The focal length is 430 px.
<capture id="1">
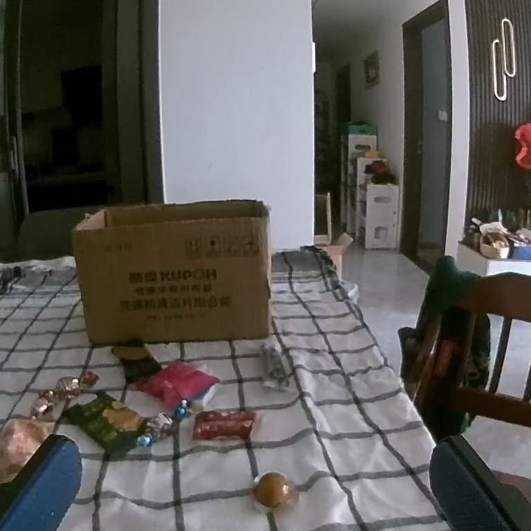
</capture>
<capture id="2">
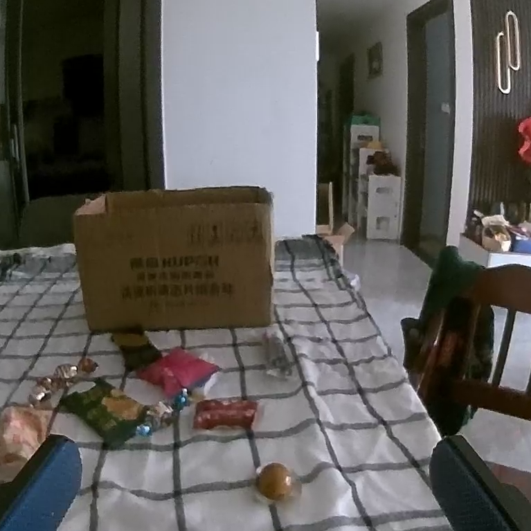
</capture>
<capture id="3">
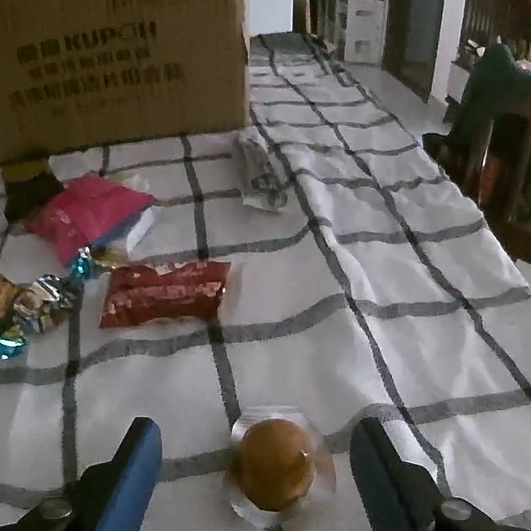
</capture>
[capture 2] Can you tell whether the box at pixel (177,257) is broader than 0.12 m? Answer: Yep
